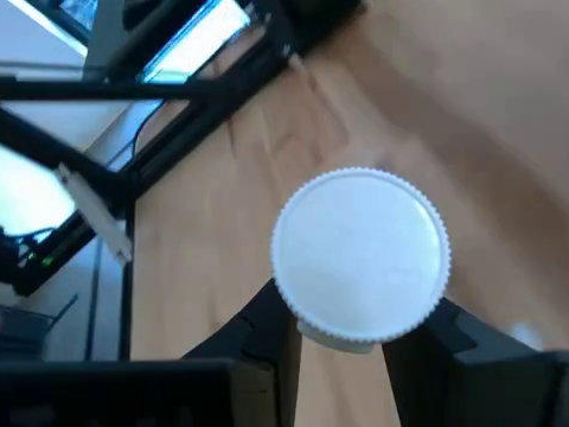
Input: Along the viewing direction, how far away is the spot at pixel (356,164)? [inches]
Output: 13.2 inches.
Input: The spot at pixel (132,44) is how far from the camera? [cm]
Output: 76.6 centimetres.
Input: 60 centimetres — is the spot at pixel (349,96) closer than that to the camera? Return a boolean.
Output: True
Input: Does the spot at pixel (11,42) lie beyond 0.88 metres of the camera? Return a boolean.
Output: True
